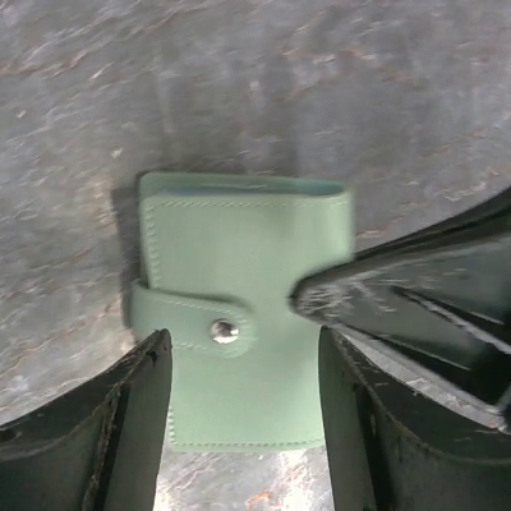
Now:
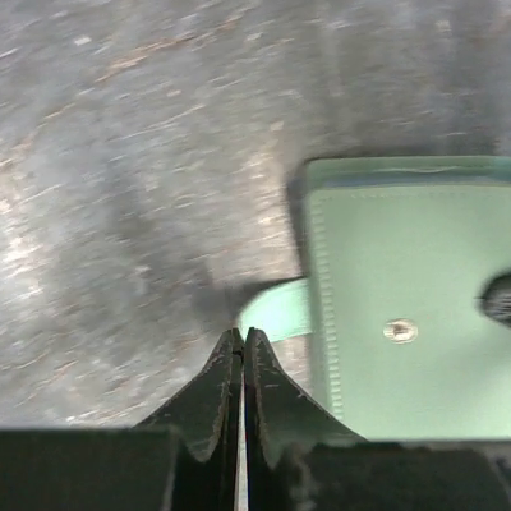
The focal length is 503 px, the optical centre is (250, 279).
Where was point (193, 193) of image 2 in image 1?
[36, 207]
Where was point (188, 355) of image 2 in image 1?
[27, 363]
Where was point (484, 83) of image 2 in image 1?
[287, 134]
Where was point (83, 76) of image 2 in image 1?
out of view
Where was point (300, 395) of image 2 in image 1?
on the gripper
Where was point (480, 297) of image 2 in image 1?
[290, 296]
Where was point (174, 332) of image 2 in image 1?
[13, 340]
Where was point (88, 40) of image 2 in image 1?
out of view
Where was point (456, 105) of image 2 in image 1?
[266, 149]
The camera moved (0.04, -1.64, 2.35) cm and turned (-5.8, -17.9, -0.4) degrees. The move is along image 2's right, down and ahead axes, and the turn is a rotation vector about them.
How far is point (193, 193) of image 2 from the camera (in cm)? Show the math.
Same point in image 1: (36, 207)
Lens distortion: small
Without the rotation = (36, 207) rotated by (5.8, 17.9, 0.4) degrees = (203, 160)
Parallax in y = 160 − 193 = -33 px
Pixels from centre = 160 − 279 = -119 px
Depth = (focal length × move down − pixels from centre × move ahead) ÷ parallax = (503 × (-1.64) − (-119) × 2.35) ÷ (-33) = (-824.92 − (-279.65)) ÷ (-33) = -545.27 ÷ (-33) = 16.5 cm
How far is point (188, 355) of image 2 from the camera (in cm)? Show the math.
Same point in image 1: (27, 363)
Lens distortion: small
Without the rotation = (27, 363) rotated by (5.8, 17.9, 0.4) degrees = (198, 305)
Parallax in y = 305 − 355 = -50 px
Pixels from centre = 305 − 279 = 26 px
Depth = (focal length × move down − pixels from centre × move ahead) ÷ parallax = (503 × (-1.64) − 26 × 2.35) ÷ (-50) = (-824.92 − 61.1) ÷ (-50) = -886.02 ÷ (-50) = 17.7 cm
